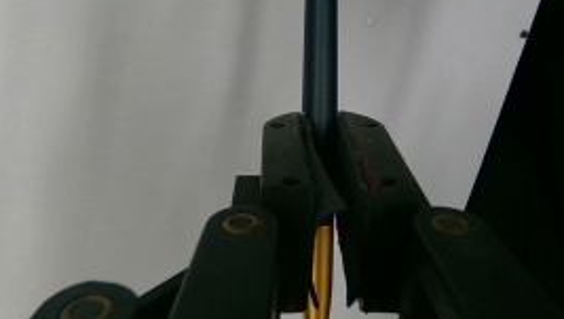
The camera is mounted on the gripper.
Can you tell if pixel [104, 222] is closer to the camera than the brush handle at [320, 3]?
No
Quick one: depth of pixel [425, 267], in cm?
Around 6.7 centimetres
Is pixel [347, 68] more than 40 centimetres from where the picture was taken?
No
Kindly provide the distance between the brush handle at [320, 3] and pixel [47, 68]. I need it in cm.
Around 12.7 centimetres
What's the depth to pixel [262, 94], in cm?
Around 17.1 centimetres
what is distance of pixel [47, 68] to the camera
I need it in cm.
Around 16.9 centimetres
